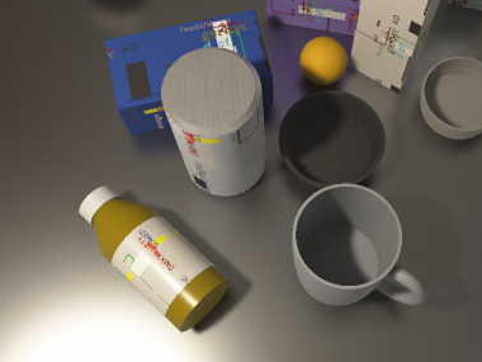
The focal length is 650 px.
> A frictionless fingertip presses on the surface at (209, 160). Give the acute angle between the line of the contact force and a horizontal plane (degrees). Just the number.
0
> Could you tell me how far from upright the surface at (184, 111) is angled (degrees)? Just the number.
89
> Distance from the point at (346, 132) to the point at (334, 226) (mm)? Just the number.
83
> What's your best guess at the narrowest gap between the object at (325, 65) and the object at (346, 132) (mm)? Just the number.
13
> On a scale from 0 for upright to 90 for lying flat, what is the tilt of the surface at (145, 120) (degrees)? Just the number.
0
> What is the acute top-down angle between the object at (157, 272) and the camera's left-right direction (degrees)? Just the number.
44
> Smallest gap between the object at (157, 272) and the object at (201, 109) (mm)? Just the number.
40
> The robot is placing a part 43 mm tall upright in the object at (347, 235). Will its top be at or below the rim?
Yes
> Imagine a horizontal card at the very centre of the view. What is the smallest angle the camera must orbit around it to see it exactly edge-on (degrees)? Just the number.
69
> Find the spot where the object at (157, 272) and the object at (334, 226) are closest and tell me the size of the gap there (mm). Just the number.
50
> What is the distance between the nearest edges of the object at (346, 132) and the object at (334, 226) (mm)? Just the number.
19
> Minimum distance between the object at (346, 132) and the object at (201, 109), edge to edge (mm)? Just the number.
11
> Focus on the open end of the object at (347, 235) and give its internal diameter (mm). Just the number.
69
